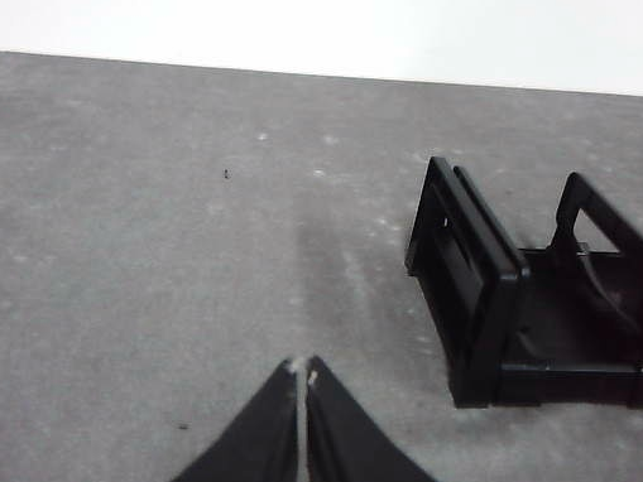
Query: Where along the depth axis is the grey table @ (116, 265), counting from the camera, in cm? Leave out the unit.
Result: 34.4
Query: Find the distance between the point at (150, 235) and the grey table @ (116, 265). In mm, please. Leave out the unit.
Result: 38
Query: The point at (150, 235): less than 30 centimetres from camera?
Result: no
